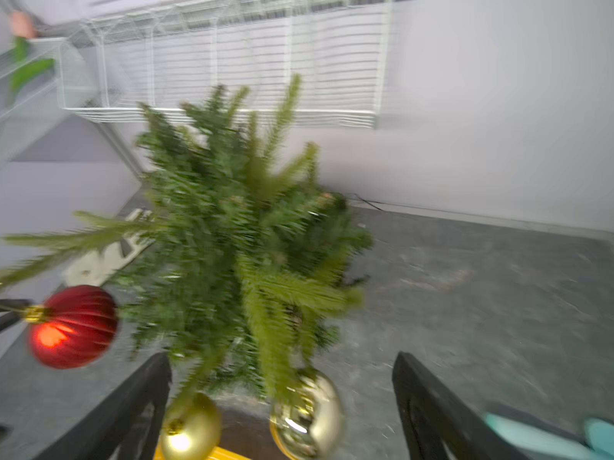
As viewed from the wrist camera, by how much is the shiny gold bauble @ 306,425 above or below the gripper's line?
0.117 m down.
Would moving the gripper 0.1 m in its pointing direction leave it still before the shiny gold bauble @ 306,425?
No.
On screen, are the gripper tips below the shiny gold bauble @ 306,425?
No.
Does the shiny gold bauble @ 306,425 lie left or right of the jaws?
Right.
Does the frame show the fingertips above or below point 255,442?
Above.
